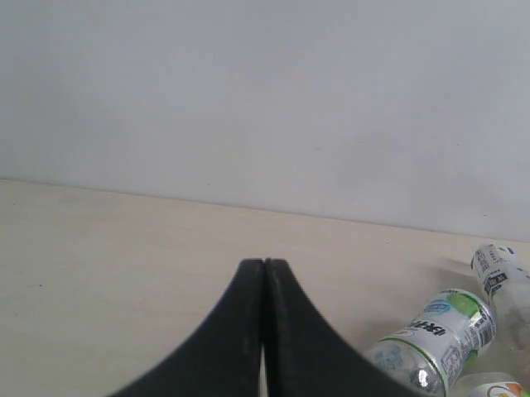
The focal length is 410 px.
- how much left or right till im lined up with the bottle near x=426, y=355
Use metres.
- Maybe 0.134 m right.
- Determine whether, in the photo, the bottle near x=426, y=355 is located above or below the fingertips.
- In the photo, the bottle near x=426, y=355 is below the fingertips.
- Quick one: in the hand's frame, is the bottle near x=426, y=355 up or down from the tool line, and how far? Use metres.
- Go 0.185 m down.
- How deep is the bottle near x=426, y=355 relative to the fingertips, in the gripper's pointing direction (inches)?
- About 6.7 in.
